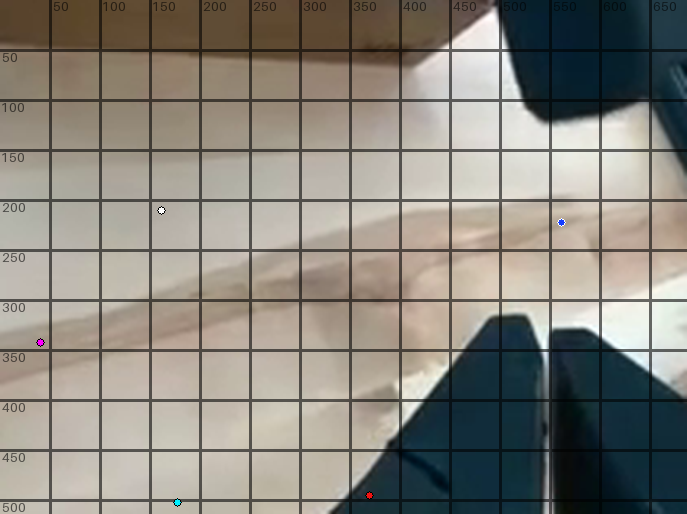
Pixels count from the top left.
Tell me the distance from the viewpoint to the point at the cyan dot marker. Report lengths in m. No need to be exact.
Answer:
0.28
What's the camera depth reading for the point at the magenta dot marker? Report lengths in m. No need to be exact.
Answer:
0.28
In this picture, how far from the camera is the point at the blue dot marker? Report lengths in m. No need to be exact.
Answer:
0.49
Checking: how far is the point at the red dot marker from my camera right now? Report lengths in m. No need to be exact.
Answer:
0.07
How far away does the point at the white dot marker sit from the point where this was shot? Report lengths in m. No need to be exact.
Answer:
0.32
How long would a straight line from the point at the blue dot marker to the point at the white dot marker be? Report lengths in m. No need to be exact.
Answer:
0.22
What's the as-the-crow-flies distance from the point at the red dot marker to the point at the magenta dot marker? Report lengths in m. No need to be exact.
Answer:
0.22
